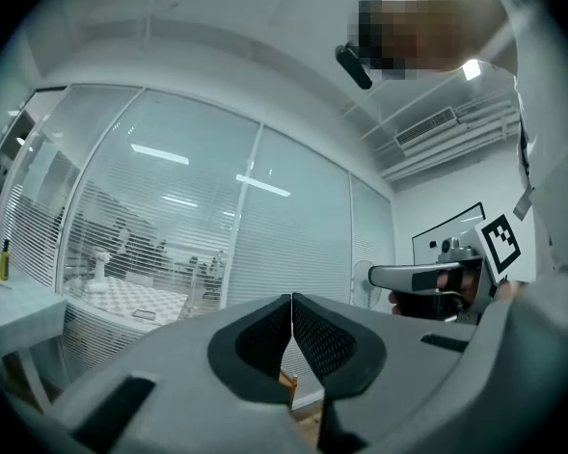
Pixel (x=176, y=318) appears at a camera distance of 61.4 cm.
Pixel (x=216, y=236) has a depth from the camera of 79.9 cm.
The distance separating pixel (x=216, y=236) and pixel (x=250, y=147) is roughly 69.2 cm.
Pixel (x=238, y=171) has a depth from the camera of 92.4 cm.
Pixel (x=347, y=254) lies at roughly 129.9 cm from the camera.
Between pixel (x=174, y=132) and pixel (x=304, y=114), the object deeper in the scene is pixel (x=304, y=114).
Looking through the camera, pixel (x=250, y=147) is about 99.3 cm away.
